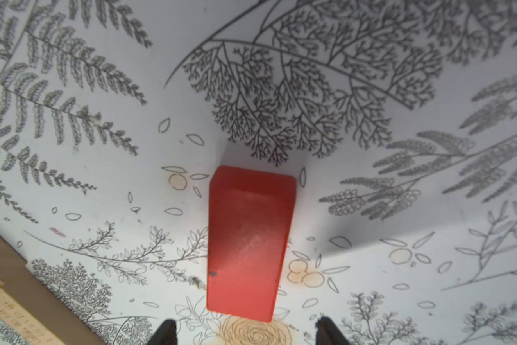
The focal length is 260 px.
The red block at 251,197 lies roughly 47 mm from the fingertips.
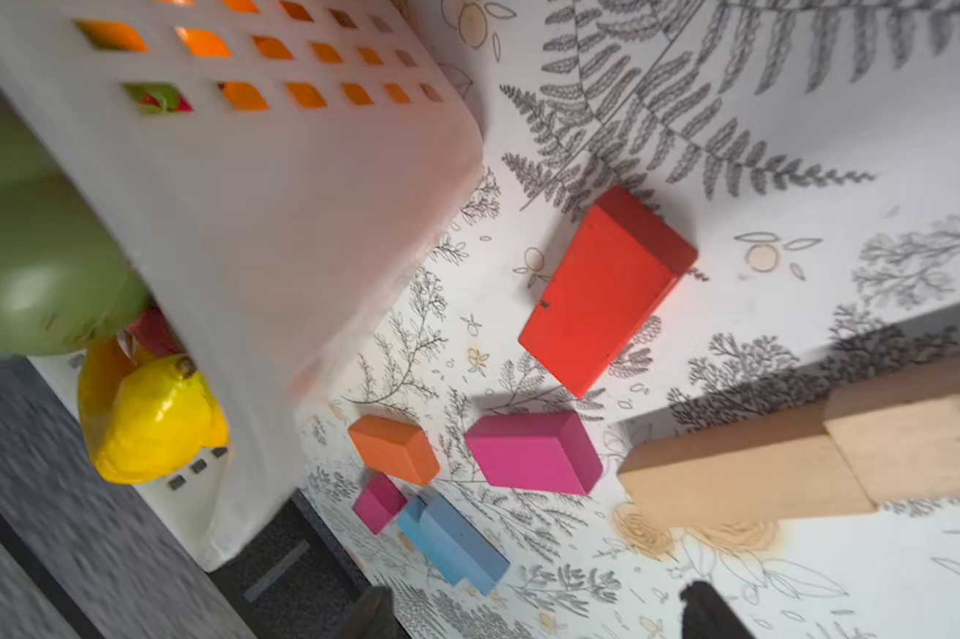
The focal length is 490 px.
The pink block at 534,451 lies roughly 107 mm from the fingertips.
